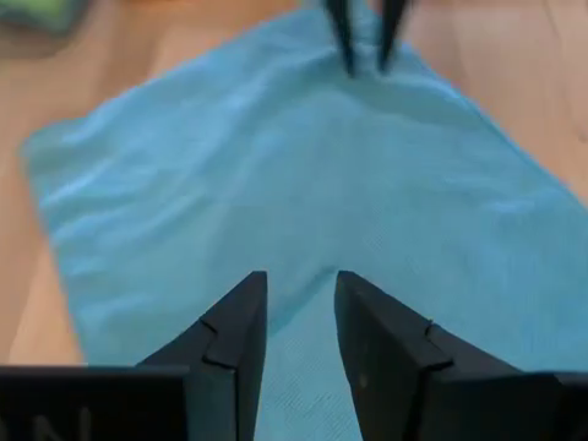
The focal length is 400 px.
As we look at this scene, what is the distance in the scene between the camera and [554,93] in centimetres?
27.4

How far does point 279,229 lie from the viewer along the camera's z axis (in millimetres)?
243

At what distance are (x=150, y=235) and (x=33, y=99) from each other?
0.16 meters

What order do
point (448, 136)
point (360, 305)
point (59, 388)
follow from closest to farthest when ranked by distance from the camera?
point (59, 388)
point (360, 305)
point (448, 136)

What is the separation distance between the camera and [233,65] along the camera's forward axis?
30.0 centimetres

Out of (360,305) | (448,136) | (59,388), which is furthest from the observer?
(448,136)

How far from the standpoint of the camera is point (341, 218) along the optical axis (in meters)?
0.24

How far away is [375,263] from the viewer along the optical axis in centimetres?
23.1

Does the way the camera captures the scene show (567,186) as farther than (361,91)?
No

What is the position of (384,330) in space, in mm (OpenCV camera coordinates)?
(16, 20, 74)

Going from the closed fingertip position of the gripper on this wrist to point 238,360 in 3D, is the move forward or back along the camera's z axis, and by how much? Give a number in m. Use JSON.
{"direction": "back", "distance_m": 0.048}

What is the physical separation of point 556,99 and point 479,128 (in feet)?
0.18

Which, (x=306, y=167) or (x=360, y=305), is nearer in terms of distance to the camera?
(x=360, y=305)

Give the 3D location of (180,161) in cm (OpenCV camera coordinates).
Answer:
(-7.8, -4.1, 26.7)

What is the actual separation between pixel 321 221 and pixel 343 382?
92 millimetres

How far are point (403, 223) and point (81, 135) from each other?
234 millimetres

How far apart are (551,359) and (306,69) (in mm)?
236

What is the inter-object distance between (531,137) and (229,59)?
0.22 m

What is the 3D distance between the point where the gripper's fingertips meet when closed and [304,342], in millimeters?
114

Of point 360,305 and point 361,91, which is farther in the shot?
point 361,91

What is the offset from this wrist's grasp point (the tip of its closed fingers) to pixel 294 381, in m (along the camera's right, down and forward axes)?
(-0.003, 0.064, 0.097)

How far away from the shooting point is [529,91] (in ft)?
0.91

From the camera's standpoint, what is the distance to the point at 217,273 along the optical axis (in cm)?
23.3

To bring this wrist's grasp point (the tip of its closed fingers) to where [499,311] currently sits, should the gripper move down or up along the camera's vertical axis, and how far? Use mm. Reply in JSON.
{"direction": "down", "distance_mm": 29}

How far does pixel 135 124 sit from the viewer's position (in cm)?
28.2

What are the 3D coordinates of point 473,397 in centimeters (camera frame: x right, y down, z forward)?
(2.2, 2.1, 4.9)

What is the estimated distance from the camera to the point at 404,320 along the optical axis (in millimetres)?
78
